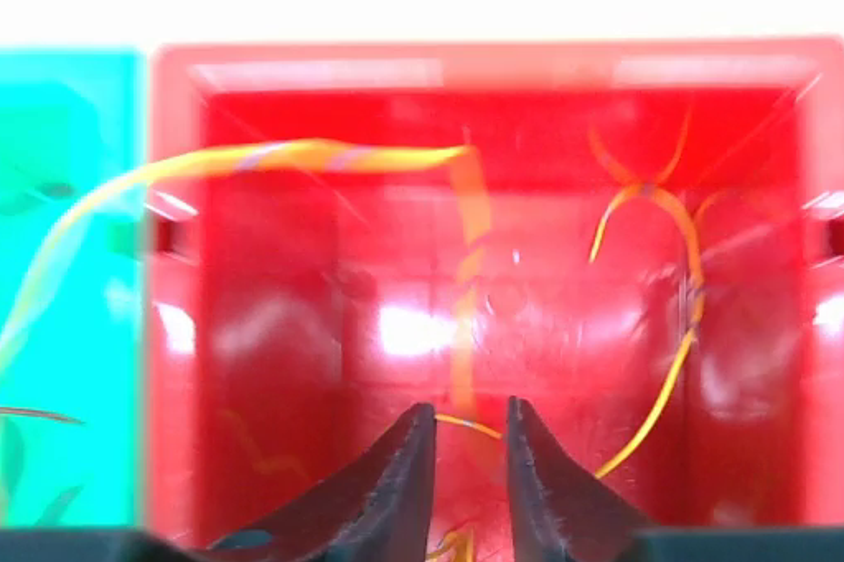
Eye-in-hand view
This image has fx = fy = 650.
From the tips of the fingers, how far forward along the approach axis is the red plastic bin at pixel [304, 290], in centimetres?
Answer:
2.9
How far across, left or right, is the red plastic bin from the jaws, in centimetres? Positive means right.
Answer:
-4.0
